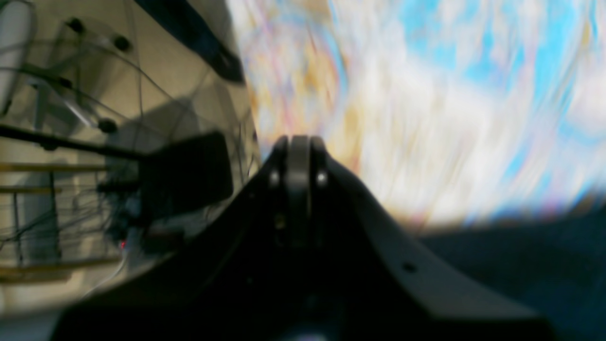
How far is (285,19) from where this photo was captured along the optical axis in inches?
6.84

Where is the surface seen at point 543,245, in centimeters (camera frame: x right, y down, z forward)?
(11.7, 3.6, 12.5)

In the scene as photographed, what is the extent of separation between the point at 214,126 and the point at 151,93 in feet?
1.174

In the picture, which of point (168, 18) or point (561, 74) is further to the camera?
point (168, 18)

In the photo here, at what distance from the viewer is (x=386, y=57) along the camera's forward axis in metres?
0.154

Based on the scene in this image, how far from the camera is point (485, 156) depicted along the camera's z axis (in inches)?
5.29

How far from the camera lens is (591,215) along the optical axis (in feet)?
0.392

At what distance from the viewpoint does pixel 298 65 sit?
0.170 meters

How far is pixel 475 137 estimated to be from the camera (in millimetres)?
137

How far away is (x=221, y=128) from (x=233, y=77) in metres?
0.196

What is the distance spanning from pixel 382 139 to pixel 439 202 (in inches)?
1.81

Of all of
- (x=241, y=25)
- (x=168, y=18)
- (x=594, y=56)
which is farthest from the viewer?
(x=168, y=18)

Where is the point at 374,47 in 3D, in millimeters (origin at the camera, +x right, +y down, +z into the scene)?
(43, -75, 156)

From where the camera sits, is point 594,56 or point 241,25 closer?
point 594,56

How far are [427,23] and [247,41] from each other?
0.378ft

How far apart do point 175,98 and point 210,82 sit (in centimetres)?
16.8

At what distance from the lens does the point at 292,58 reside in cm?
17.1

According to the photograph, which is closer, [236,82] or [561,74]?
[561,74]

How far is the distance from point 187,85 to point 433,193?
110.0cm

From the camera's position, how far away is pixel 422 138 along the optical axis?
14.6cm

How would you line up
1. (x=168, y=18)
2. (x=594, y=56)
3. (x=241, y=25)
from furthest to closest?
(x=168, y=18)
(x=241, y=25)
(x=594, y=56)

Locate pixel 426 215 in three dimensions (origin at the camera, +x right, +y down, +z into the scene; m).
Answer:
(0.068, 0.025, 0.142)

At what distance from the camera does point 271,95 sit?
17.4cm
